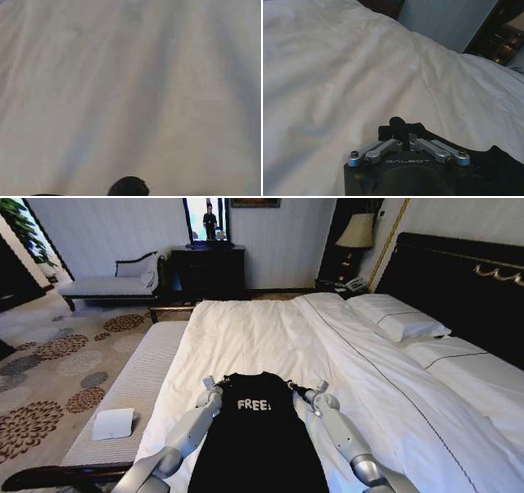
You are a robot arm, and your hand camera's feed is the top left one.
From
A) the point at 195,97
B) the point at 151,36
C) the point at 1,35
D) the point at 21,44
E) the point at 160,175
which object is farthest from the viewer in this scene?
the point at 1,35

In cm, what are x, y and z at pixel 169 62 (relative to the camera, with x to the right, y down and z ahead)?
(3.2, -2.9, 32.0)

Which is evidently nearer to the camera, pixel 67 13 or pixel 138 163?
pixel 138 163

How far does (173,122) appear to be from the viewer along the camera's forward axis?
27.0 centimetres

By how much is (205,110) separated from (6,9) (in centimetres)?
85.5

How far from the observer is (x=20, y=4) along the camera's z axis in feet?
3.042

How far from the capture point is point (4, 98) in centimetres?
52.3

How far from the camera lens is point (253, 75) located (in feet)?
0.832

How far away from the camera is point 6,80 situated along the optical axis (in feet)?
1.916

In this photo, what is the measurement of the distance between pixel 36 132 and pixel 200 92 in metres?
0.184

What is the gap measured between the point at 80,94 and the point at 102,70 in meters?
0.032

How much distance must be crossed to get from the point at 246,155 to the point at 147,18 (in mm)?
217

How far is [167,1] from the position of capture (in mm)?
393

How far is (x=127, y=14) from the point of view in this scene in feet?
1.409

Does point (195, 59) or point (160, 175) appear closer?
point (160, 175)

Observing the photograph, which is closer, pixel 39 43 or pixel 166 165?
pixel 166 165

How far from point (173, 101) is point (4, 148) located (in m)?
0.214

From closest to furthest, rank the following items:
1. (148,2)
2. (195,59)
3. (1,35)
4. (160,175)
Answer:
(160,175) → (195,59) → (148,2) → (1,35)

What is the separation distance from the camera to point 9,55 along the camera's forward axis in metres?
0.661

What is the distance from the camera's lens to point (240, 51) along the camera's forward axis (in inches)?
10.84

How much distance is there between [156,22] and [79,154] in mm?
156

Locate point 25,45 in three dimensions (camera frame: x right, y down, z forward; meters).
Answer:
(-0.182, -0.091, 0.644)

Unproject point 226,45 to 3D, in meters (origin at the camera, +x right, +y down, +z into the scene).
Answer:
(0.071, -0.038, 0.288)
